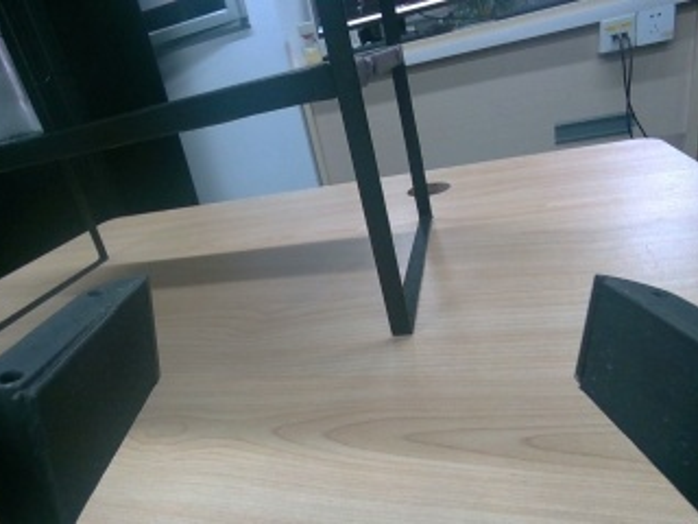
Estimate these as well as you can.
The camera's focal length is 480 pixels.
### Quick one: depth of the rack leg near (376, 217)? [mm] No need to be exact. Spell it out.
Two hundred eighteen millimetres

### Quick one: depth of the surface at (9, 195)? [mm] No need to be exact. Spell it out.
One thousand two hundred ninety-eight millimetres

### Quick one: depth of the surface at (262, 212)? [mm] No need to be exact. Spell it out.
Five hundred sixty-five millimetres

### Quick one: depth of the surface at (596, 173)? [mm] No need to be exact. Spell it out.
Four hundred twenty-eight millimetres

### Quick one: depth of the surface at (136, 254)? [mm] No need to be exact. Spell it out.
Five hundred thirteen millimetres

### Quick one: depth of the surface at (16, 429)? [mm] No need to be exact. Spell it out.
Fifty-six millimetres

